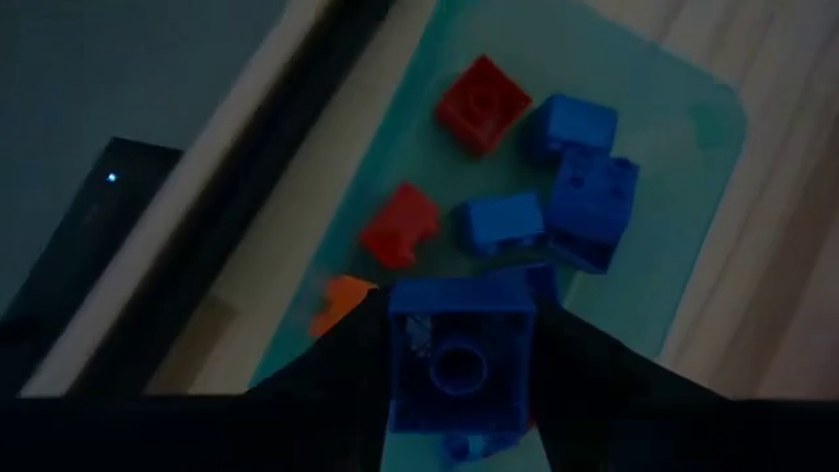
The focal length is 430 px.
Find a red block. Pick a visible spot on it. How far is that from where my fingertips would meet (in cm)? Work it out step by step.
Where the fingertips would meet: pixel (461, 314), depth: about 11.0 cm
Red block: pixel (485, 102), depth: about 19.0 cm
Forward = object depth - fingertip depth = 19.0 - 11.0 = 8.0 cm
Right of the fingertips: about 1.8 cm
Down from the fingertips: about -8.1 cm
Distance = sqrt(forward^2 + right^2 + down^2) = sqrt(8.0^2 + 1.8^2 + (-8.1)^2) = 11.5 cm
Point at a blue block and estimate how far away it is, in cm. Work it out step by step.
Location: (502, 222)
Opposite edges: (498, 198), (505, 247)
Size in the image = sqrt((505 - 498)^2 + (247 - 198)^2) = 49 px
True size: about 2.1 cm
Depth = focal length * true size / size in the image = 430 * 2.1 / 49 = 18.4 cm
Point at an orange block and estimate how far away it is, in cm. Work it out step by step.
Location: (348, 289)
Opposite edges: (311, 323), (358, 279)
Size in the image = sqrt((358 - 311)^2 + (323 - 279)^2) = 64 px
True size: about 2.7 cm
Depth = focal length * true size / size in the image = 430 * 2.7 / 64 = 18.1 cm
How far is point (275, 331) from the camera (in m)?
0.196
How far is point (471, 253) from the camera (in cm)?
19.2
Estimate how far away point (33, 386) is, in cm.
17.4
